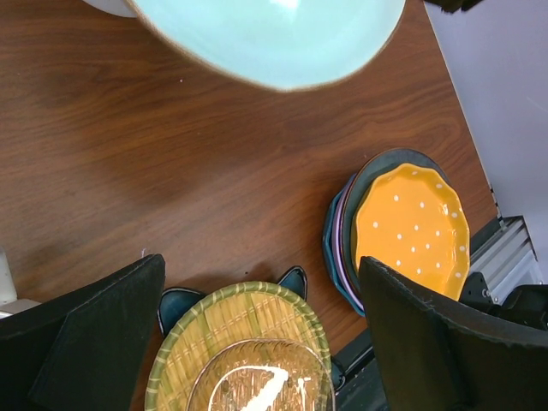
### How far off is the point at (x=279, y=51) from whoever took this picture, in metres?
0.175

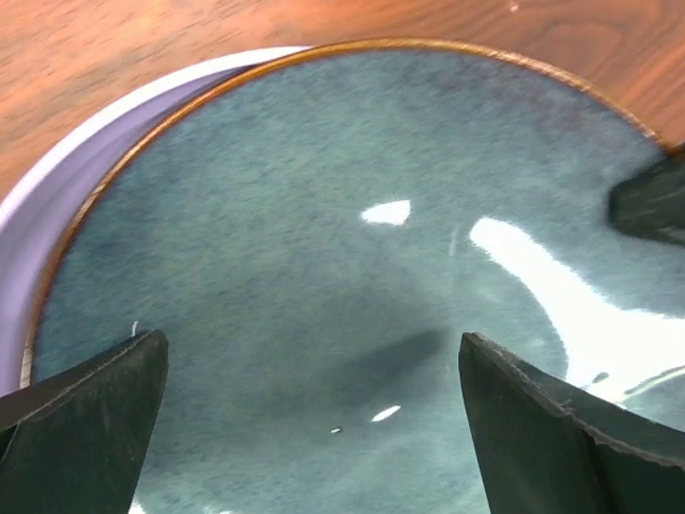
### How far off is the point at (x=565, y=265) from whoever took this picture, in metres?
0.153

